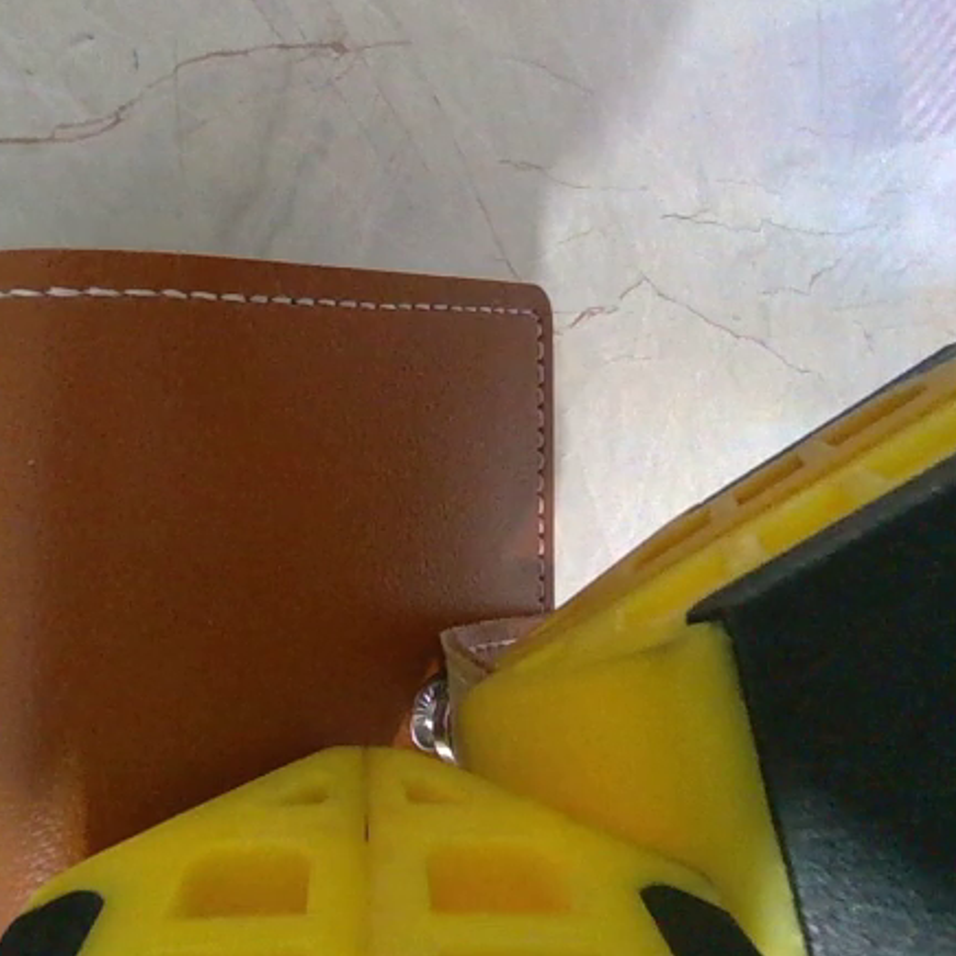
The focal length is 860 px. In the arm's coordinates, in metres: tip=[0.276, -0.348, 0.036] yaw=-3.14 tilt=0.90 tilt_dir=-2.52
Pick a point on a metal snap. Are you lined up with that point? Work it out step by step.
Metal snap: at (430, 715)
Going straight down, the gripper lands at: (365, 798)
Gap right in the image: about 0.011 m
Gap up in the image: about 0.007 m
Image right, in the arm's axes = (cos(yaw), sin(yaw)) = (cos(-3.14), sin(-3.14)) = (-1.000, -0.002)
Image up, in the arm's axes = (-sin(yaw), cos(yaw)) = (0.002, -1.000)
Move = gap right * image right + gap up * image up = 0.011 * (-1.000, -0.002) + 0.007 * (0.002, -1.000) = (-0.011, -0.007) m
New position = tip + move = (0.276, -0.348) + (-0.011, -0.007) = (0.265, -0.355) m
Distance to move = sqrt((-0.011)^2 + (-0.007)^2) = 0.013 m
Lined up (within 0.02 m)? 0.013 < 0.02, so yes
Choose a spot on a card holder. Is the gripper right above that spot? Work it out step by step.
Card holder: at (264, 560)
Going straight down, the gripper lands at: (365, 798)
Gap right in the image: about -0.013 m
Gap up in the image: about 0.026 m
Image right, in the arm's axes = (cos(yaw), sin(yaw)) = (cos(-3.14), sin(-3.14)) = (-1.000, -0.002)
Image up, in the arm's axes = (-sin(yaw), cos(yaw)) = (0.002, -1.000)
Move = gap right * image right + gap up * image up = -0.013 * (-1.000, -0.002) + 0.026 * (0.002, -1.000) = (0.013, -0.026) m
New position = tip + move = (0.276, -0.348) + (0.013, -0.026) = (0.289, -0.374) m
Distance to move = sqrt(0.013^2 + (-0.026)^2) = 0.029 m
Lined up (within 0.02 m)? 0.029 >= 0.02, so no
